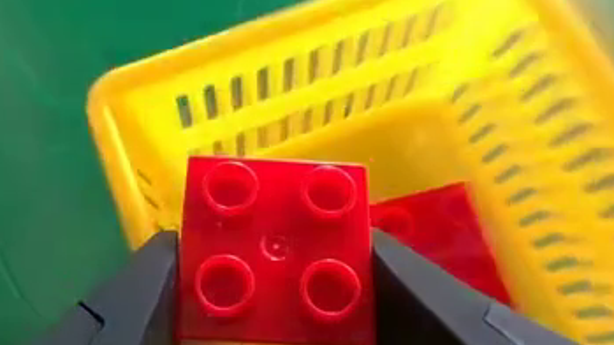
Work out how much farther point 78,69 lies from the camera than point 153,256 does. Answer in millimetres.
89 millimeters

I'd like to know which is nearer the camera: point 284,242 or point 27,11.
point 284,242

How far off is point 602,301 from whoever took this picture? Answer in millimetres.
155 millimeters

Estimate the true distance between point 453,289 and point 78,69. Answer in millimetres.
143 millimeters

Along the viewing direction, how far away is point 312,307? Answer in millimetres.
86 millimeters

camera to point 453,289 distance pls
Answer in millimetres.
84 millimeters

